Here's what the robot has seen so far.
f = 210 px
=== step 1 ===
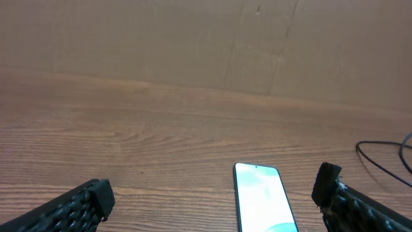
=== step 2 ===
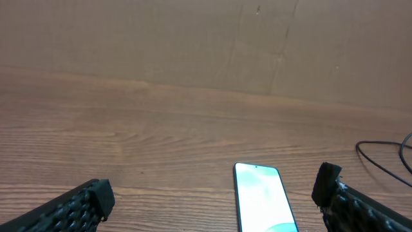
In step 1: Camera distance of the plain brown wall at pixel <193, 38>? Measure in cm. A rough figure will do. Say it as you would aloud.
Fifty-six centimetres.
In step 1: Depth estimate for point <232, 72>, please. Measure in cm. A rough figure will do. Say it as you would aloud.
Sixty-one centimetres.
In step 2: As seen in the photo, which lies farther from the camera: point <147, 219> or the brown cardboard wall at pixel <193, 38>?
The brown cardboard wall at pixel <193, 38>.
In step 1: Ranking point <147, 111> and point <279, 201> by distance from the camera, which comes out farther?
Point <147, 111>.
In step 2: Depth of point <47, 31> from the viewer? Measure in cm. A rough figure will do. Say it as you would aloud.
Fifty-one centimetres.
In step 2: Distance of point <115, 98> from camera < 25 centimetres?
No.
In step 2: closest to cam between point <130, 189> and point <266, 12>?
Point <130, 189>.
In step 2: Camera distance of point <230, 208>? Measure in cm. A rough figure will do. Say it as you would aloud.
Twenty-eight centimetres.
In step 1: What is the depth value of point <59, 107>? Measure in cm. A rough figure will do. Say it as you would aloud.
Forty-two centimetres.
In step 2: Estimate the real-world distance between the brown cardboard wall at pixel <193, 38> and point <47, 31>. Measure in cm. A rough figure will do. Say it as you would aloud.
Thirty-six centimetres.
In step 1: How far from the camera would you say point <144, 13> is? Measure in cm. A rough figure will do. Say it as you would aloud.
Fifty-one centimetres.
